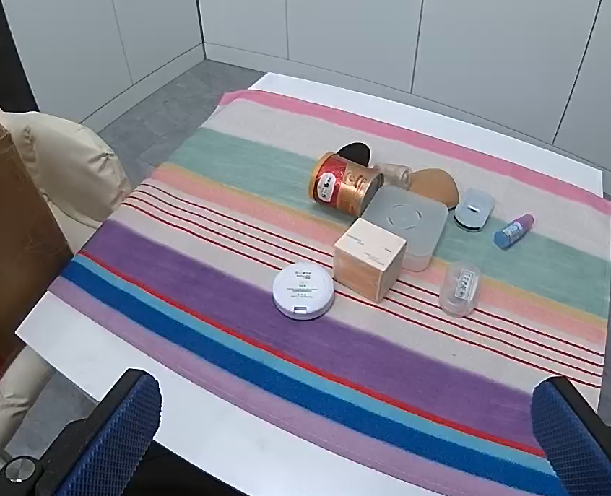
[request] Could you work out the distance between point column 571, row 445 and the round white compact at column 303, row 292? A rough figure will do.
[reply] around 33 cm
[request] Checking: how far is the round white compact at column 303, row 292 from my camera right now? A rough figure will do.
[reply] around 40 cm
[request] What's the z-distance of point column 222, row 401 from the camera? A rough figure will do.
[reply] around 35 cm
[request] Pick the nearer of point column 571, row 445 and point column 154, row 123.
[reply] point column 571, row 445
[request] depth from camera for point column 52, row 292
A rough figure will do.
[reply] around 43 cm
